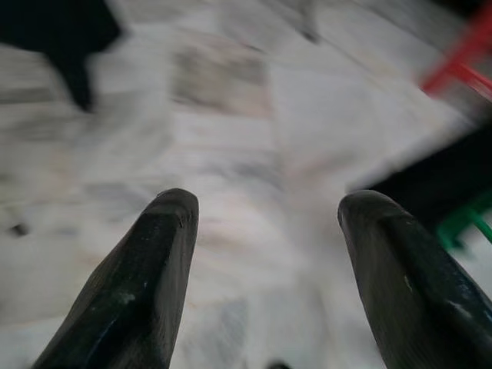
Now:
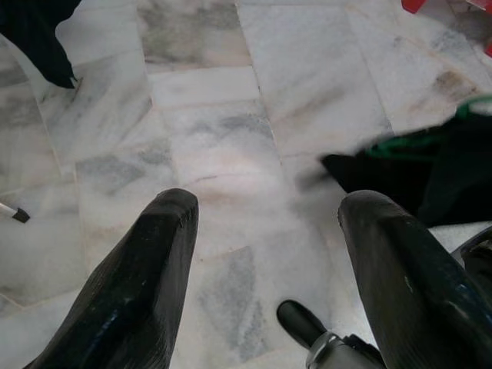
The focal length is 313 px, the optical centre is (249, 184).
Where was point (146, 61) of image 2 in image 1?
[173, 100]
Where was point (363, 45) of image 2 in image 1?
[379, 117]
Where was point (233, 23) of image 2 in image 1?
[259, 78]
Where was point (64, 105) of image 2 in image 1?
[85, 128]
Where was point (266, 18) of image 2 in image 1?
[291, 78]
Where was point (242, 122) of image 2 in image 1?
[255, 171]
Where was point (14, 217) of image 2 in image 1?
[13, 229]
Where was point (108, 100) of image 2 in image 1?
[130, 130]
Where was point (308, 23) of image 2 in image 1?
[330, 89]
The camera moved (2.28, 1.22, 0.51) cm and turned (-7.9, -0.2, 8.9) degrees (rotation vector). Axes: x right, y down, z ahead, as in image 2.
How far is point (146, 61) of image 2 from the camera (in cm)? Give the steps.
In image 1: (173, 100)
Lens distortion: small
With the camera's turn undone = (173, 100) rotated by (7.9, 0.2, -8.9) degrees = (155, 66)
Parallax in x = 155 − 146 = 9 px, too small to triangulate
Depth by eye ≈ 89.2 cm
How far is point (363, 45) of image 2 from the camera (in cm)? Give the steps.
In image 1: (379, 117)
Lens distortion: small
With the camera's turn undone = (379, 117) rotated by (7.9, 0.2, -8.9) degrees = (370, 49)
Parallax in x = 370 − 363 = 7 px, too small to triangulate
Depth by eye ≈ 90.0 cm
